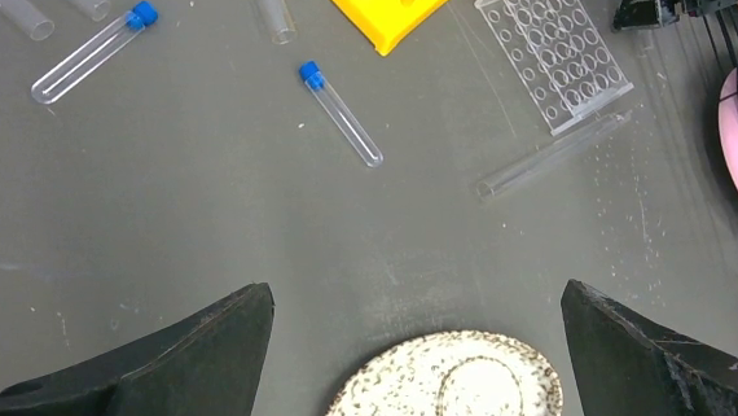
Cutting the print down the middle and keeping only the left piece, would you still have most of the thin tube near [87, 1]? yes
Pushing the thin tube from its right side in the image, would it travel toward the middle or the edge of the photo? the edge
